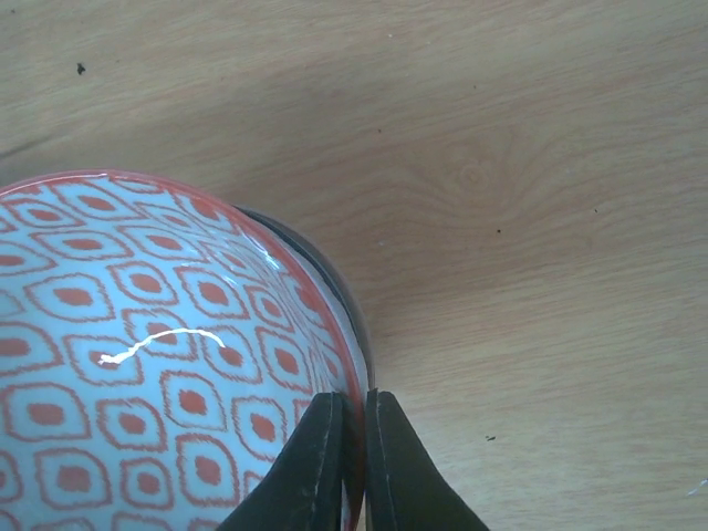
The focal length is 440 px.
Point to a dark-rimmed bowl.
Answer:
[324, 277]

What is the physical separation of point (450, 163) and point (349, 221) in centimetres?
5.4

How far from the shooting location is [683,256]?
0.178 meters

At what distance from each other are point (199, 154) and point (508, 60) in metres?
0.156

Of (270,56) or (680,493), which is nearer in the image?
(680,493)

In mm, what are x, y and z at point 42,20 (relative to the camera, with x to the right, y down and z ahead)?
(-176, -138, 246)

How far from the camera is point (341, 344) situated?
8.8 cm

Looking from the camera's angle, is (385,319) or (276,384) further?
(385,319)

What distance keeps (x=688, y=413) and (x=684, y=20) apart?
0.165m

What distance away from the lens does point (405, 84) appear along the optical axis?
0.671 ft

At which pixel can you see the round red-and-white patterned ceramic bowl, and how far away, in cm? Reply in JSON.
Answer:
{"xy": [144, 365], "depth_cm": 12.8}

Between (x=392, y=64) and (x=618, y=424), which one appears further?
(x=392, y=64)

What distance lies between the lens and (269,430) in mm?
119

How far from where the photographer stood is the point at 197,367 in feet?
0.414

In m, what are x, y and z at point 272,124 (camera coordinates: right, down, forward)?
(-0.039, -0.068, 0.215)

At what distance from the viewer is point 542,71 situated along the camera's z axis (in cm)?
19.4

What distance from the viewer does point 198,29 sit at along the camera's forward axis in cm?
22.7

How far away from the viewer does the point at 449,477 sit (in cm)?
19.0

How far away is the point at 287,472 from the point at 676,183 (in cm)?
19.9
